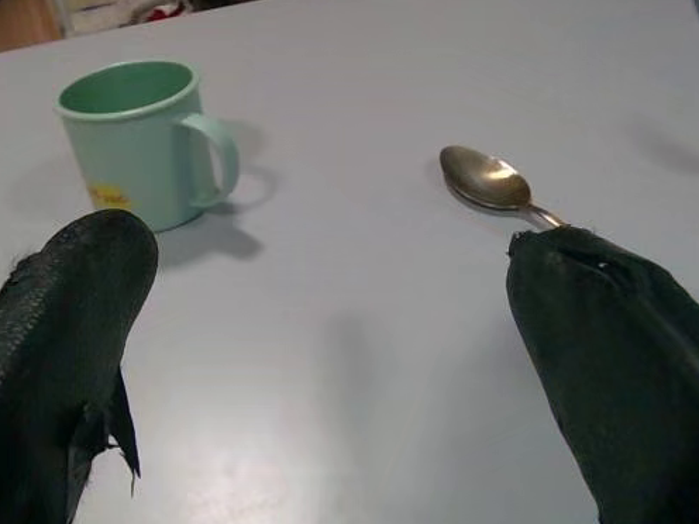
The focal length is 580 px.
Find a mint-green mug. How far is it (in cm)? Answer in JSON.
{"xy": [141, 134], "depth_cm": 28.7}
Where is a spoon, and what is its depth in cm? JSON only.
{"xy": [482, 179], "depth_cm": 32.3}
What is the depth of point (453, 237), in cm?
30.5
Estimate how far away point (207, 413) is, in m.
0.231
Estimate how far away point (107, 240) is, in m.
0.085
